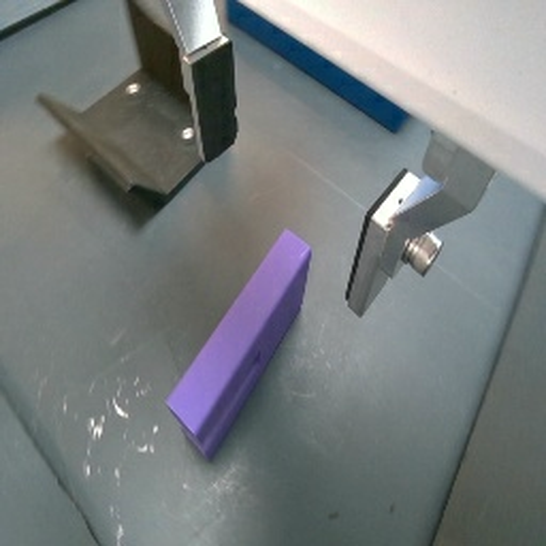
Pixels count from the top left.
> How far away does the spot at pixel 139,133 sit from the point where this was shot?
Approximately 29.9 cm
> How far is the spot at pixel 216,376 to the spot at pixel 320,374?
Approximately 8.4 cm
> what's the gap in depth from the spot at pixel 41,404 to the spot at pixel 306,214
Approximately 6.8 cm
